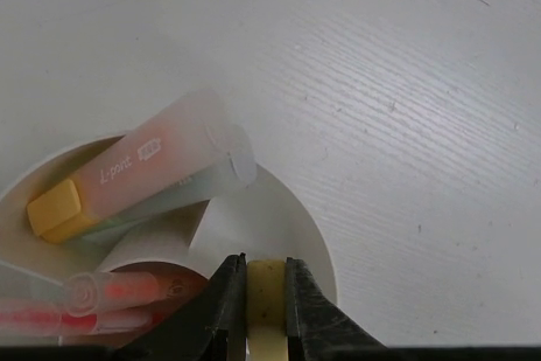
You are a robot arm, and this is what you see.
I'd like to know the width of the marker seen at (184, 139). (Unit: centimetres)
2.1 centimetres.
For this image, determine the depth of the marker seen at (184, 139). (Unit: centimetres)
14.5 centimetres.
